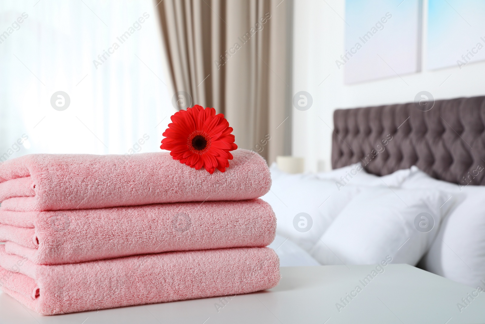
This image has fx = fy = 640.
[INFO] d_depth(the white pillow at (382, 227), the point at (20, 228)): 0.94 m
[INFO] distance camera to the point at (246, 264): 1.60 m
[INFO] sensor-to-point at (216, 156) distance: 1.57 m
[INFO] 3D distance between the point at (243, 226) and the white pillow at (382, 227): 1.06 m
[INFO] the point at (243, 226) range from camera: 1.59 m
